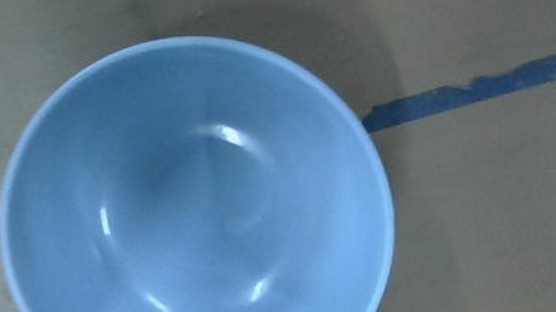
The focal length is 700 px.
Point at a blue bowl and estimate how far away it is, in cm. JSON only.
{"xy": [197, 217], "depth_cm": 28.8}
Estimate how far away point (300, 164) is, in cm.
27.4
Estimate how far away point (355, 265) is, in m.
0.257
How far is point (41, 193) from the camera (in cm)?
25.0
